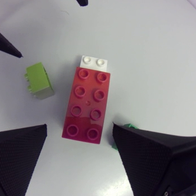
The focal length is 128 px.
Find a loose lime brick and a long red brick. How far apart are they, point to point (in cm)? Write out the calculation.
Loose lime brick: at (38, 81), depth ≈ 12.6 cm
Long red brick: at (87, 104), depth ≈ 11.2 cm
Difference across the image ≈ 5.4 cm
Depth difference = 12.6 - 11.2 = 1.4 cm
Distance = sqrt(difference across the image^2 + depth difference^2) = sqrt(5.4^2 + 1.4^2) = 5.6 cm
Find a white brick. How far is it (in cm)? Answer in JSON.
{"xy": [94, 60], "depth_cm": 14.8}
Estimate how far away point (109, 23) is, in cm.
19.1
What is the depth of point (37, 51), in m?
0.171
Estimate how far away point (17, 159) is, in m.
0.064
